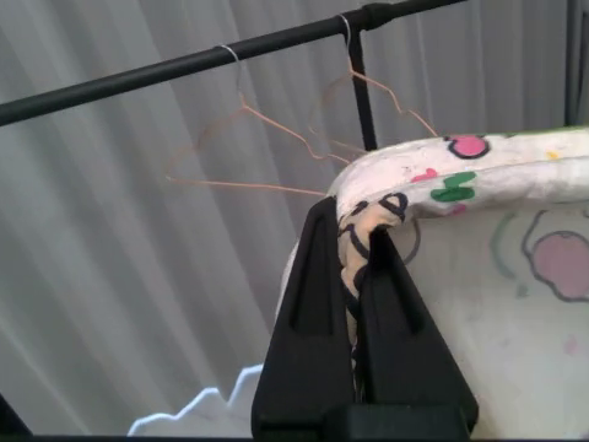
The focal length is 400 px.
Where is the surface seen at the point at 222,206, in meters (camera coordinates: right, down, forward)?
(-0.221, -0.043, 1.251)

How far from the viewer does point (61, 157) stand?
106.4cm

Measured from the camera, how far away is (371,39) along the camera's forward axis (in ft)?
4.01

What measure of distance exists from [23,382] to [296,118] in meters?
1.16

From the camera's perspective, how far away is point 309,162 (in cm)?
128.3

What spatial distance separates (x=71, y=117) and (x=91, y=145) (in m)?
0.08

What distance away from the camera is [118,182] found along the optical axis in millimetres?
1130

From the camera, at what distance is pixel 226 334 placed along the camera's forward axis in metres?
1.41

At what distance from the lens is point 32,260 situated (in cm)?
112.2

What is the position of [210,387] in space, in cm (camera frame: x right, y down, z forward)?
(-30.4, 60.9, 145.5)

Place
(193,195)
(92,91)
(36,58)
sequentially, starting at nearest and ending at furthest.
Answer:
(92,91) → (36,58) → (193,195)

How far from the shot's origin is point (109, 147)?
3.591ft

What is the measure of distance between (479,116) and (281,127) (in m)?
0.78

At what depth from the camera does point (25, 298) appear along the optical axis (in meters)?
1.14

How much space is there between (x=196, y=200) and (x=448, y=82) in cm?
94.5

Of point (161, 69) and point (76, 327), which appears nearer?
point (161, 69)

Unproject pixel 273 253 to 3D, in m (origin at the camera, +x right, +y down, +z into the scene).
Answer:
(-0.070, 0.112, 1.359)

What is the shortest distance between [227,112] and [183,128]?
0.440 feet

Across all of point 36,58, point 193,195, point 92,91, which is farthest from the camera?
point 193,195

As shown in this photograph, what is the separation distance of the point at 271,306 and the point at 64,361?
0.67 metres

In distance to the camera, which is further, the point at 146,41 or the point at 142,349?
the point at 142,349

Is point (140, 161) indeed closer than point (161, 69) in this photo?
No

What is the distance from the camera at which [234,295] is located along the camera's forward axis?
136.7cm
